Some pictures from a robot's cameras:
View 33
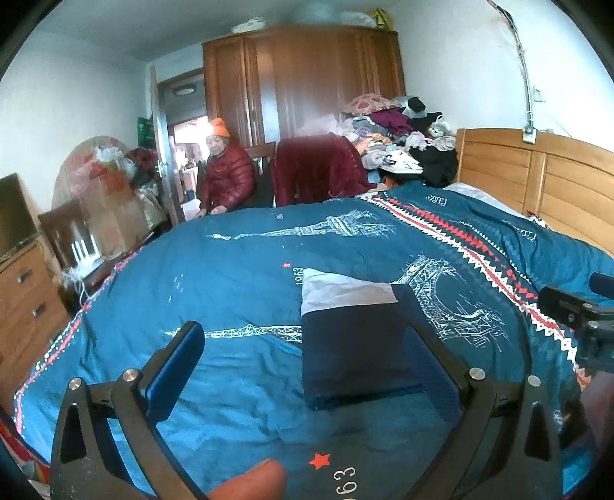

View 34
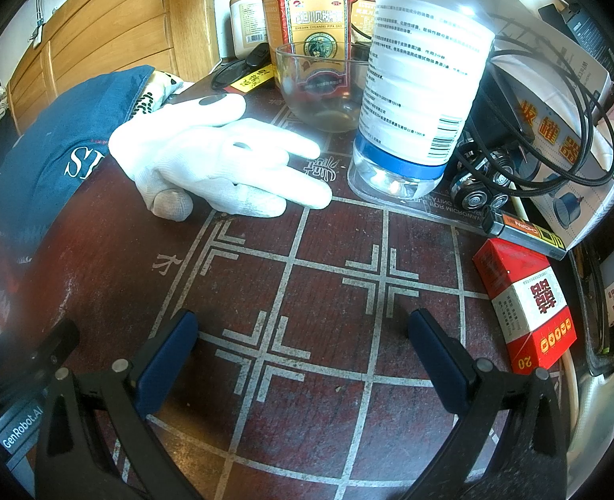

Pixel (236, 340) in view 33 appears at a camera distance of 449 mm.
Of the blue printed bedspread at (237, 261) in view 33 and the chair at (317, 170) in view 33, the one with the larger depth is the chair.
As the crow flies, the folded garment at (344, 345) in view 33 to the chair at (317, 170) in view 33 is 1362 mm.
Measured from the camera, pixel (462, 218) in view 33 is 800 mm away.
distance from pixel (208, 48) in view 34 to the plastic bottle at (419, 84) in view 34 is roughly 644 mm
